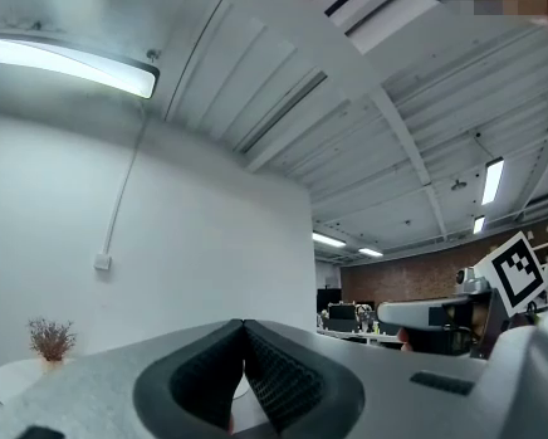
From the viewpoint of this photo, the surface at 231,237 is one hundred fifty-three centimetres away.
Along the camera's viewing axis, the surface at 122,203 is one hundred two centimetres out.
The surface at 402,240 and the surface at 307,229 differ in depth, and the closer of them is the surface at 307,229.
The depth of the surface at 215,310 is one hundred twenty-four centimetres.
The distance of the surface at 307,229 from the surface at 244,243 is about ninety-five centimetres.
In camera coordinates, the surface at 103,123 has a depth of one hundred three centimetres.
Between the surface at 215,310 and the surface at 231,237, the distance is fifty-nine centimetres.
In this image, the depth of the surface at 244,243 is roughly one hundred sixty centimetres.
